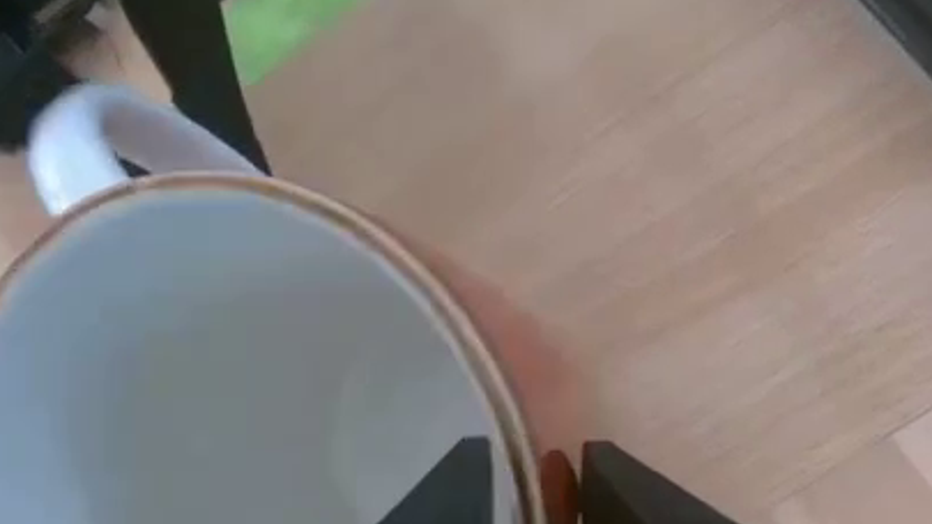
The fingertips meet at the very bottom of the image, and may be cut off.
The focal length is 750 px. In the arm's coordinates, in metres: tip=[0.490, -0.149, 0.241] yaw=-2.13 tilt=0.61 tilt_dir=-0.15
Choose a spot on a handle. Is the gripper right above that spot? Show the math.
Handle: at (132, 136)
Going straight down, the gripper lands at: (596, 508)
Error right in the image ≈ -0.075 m
Error up in the image ≈ 0.067 m
Image right, in the arm's axes = (cos(yaw), sin(yaw)) = (cos(-2.13), sin(-2.13)) = (-0.531, -0.848)
Image up, in the arm's axes = (-sin(yaw), cos(yaw)) = (0.848, -0.531)
Move = error right · image right + error up · image up = -0.075 · (-0.531, -0.848) + 0.067 · (0.848, -0.531) = (0.097, 0.028) m
Target = tip + move = (0.490, -0.149) + (0.097, 0.028) = (0.587, -0.121) m
Distance to move = √(0.097² + 0.028²) = 0.101 m
Lined up (within 0.02 m)? 0.101 ≥ 0.02, so no
